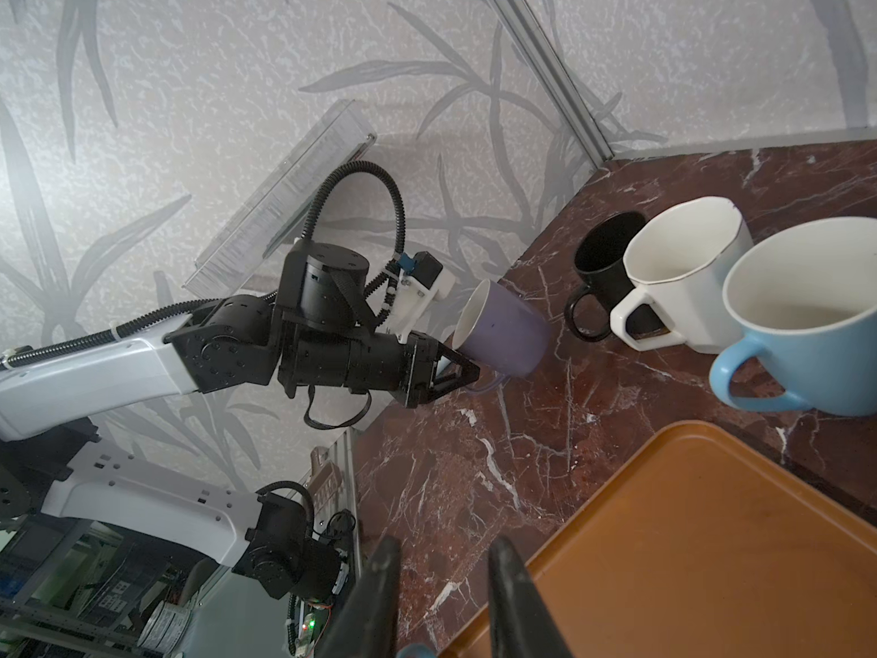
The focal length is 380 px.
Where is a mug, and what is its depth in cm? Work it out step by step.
Location: (816, 287)
Edges: (807, 408), (823, 219)
Size in pixels = √((823 - 807)² + (408 - 219)²) = 190 px
Actual size ≈ 11.5 cm
Distance from the camera = focal length × actual size / size in pixels = 380 × 11.5 / 190 = 23.0 cm
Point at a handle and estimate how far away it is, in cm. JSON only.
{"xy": [744, 349], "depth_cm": 23.4}
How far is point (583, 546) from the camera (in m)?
0.325
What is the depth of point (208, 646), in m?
0.689
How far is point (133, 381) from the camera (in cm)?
32.6
